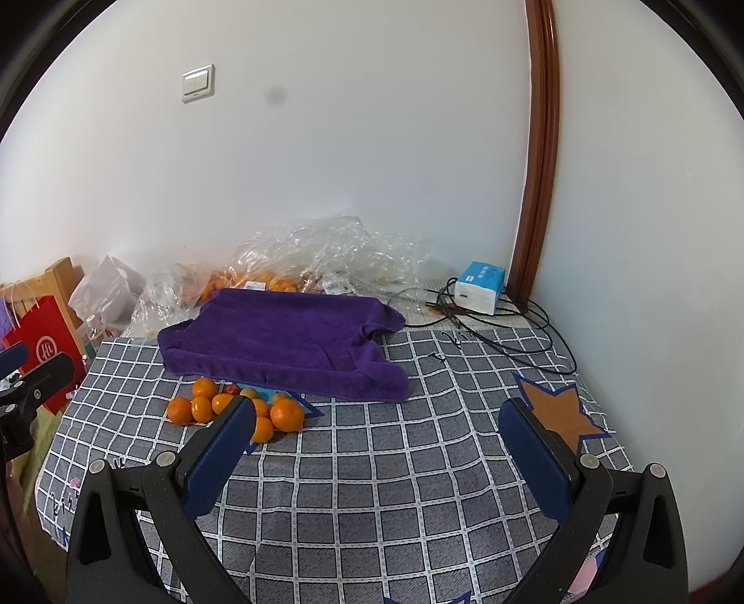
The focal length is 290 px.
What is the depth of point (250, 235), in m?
0.62
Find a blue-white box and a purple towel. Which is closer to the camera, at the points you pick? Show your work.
Blue-white box: at (479, 286), depth ≈ 54.0 cm
Purple towel: at (298, 343), depth ≈ 45.7 cm
Depths: 45.7 < 54.0
Answer: purple towel
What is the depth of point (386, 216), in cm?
61.9
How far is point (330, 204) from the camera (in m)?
0.60
